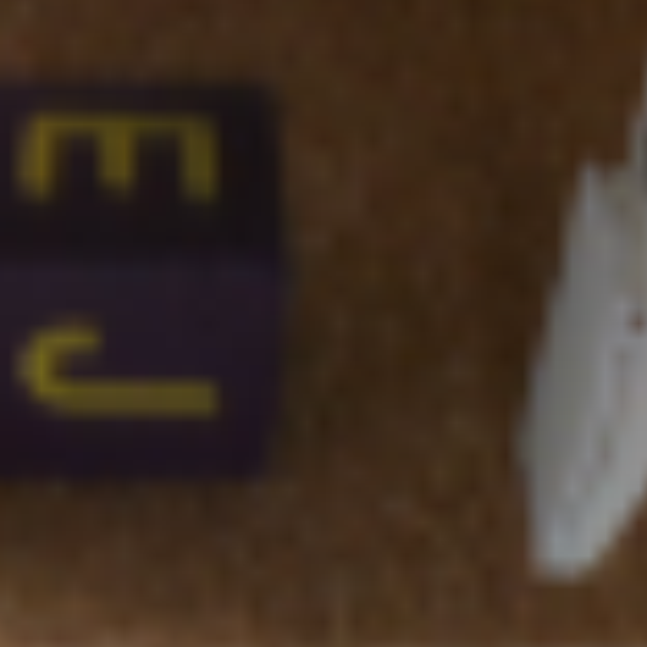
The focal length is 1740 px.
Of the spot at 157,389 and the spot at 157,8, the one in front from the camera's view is the spot at 157,389.
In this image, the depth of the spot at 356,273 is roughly 238 millimeters.
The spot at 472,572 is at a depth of 200 millimeters.
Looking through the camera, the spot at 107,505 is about 202 millimeters away.
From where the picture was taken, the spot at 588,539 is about 190 millimeters away.
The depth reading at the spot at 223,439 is 201 millimeters.
